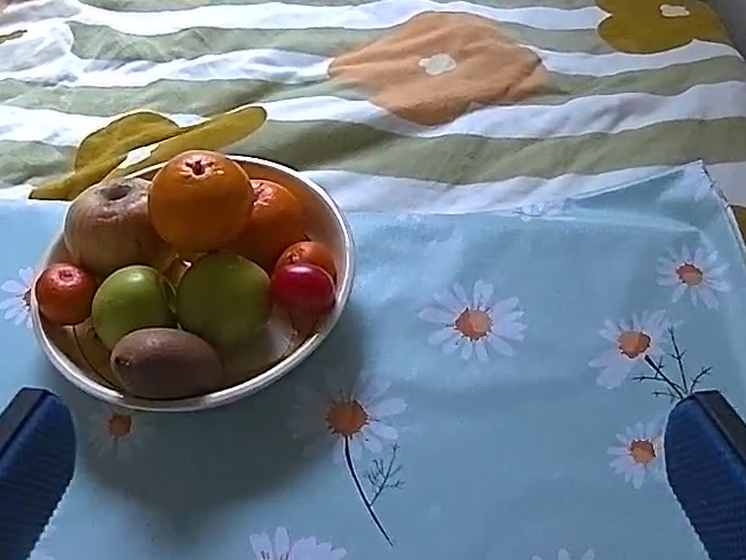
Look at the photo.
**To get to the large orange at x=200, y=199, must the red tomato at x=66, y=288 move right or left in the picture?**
right

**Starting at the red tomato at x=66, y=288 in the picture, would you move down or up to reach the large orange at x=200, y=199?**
up

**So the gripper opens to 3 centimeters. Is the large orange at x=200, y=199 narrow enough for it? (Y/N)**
N

